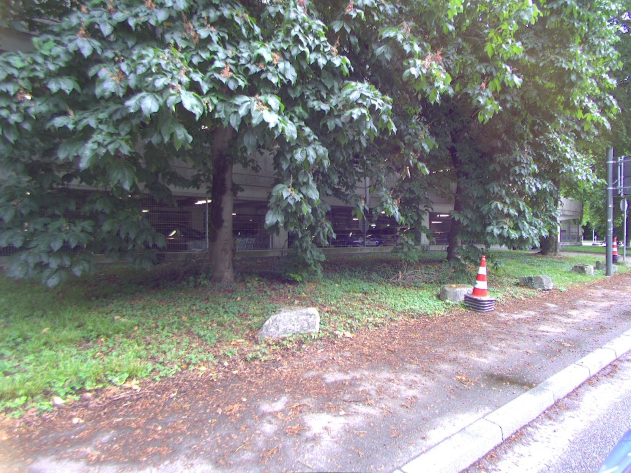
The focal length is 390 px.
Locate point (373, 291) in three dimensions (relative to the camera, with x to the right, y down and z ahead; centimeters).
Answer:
(114, 105, 771)

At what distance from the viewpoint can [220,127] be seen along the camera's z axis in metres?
3.52

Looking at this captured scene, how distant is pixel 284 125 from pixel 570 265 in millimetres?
14597

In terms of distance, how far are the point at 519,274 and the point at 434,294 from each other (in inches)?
178

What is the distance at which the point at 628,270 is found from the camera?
13916 mm

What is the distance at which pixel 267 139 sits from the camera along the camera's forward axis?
11.1 ft

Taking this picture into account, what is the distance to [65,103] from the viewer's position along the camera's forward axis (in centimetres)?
361

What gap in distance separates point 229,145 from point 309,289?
288cm

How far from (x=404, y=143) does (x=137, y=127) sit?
11.8 ft

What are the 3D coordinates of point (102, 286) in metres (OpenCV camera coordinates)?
(-3.40, 0.77, 6.42)

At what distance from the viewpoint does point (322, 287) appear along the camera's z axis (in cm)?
751

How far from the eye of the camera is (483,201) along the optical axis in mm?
8592

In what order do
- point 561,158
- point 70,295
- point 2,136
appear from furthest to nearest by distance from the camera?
point 561,158 > point 70,295 > point 2,136

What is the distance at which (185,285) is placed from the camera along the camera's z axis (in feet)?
21.7

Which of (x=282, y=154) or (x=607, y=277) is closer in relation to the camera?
(x=282, y=154)

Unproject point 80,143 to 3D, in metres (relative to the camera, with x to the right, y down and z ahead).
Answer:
(-2.00, -0.77, 3.41)

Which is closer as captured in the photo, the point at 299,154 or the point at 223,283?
the point at 299,154

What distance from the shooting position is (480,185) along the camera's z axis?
8.70 metres

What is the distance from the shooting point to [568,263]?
1429 centimetres

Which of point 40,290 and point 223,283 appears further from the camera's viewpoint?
point 223,283

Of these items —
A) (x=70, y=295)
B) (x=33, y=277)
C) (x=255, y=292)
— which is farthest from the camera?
(x=255, y=292)

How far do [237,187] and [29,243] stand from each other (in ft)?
11.2

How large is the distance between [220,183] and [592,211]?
150ft
